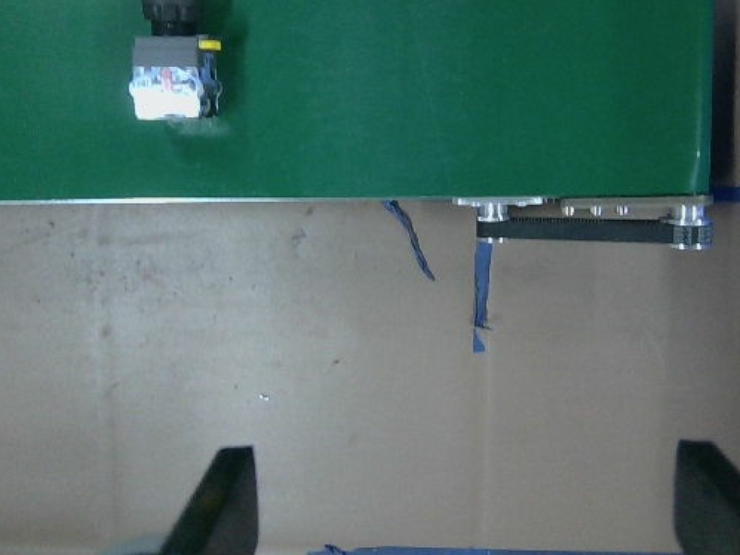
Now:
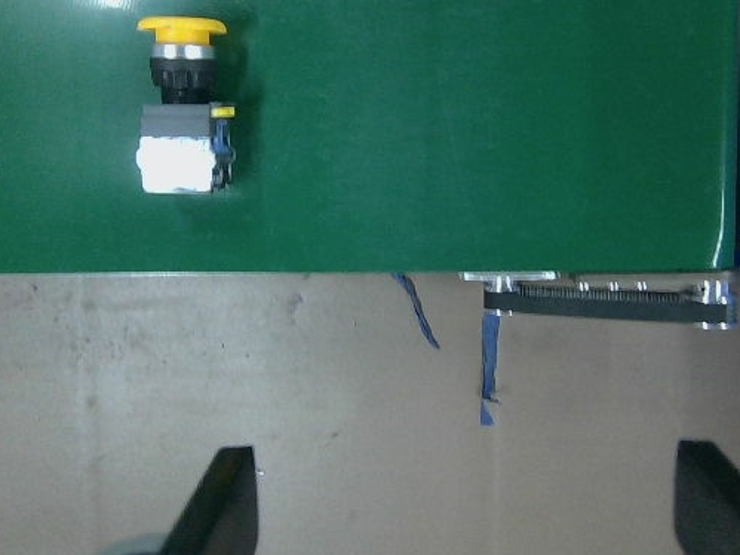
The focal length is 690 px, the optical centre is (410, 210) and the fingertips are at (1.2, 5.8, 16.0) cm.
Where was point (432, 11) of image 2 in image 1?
out of view
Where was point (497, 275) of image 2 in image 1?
[485, 201]
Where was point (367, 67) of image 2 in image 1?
[343, 5]
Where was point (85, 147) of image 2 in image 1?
[81, 78]
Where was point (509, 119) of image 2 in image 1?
[478, 53]
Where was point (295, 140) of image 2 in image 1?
[278, 74]
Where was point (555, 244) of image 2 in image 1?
[524, 170]
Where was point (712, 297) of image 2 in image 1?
[688, 220]
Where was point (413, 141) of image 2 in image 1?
[387, 75]
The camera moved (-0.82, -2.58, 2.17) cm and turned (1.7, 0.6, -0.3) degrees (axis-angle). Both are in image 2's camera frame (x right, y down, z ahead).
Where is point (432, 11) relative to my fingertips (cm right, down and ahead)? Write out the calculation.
Match in image 1: out of view, so can't triangulate
Depth ≈ 33.1 cm
Right of the camera = (x - centre x) × depth / focal length = (432 - 410) × 33.1 / 690 = 1.1 cm
Down from the camera = (y - centre y) × depth / focal length = (11 - 210) × 33.1 / 690 = -9.5 cm
From the fingertips = (right, down, depth) - fingertips = (1.1, -9.5, 33.1) - (1.2, 5.8, 16.0) = (-0.1, -15.3, 17.1) cm
If I closed now, would that point be between the fingertips? no
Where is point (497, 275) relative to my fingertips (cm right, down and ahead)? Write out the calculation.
Match in image 1: (485, 201)
Lens distortion: small
Without the rotation = (485, 201) rotated by (-1.7, -0.6, 0.3) degrees = (478, 222)
Disparity in y = 222 - 275 = -53 px
Pixels from centre = 222 - 210 = 12 px
Depth = (focal length × move down - pixels from centre × move ahead) / disparity = (690 × (-2.58) - 12 × 2.17) / (-53) = (-1780.2 - 26.04) / (-53) = -1806.24 / (-53) = 34.1 cm
Right of the camera = (x - centre x) × depth / focal length = (497 - 410) × 34.1 / 690 = 4.3 cm
Down from the camera = (y - centre y) × depth / focal length = (275 - 210) × 34.1 / 690 = 3.2 cm
From the fingertips = (right, down, depth) - fingertips = (4.3, 3.2, 34.1) - (1.2, 5.8, 16.0) = (3.1, -2.6, 18.1) cm
If I closed now, would that point be between the fingertips? no
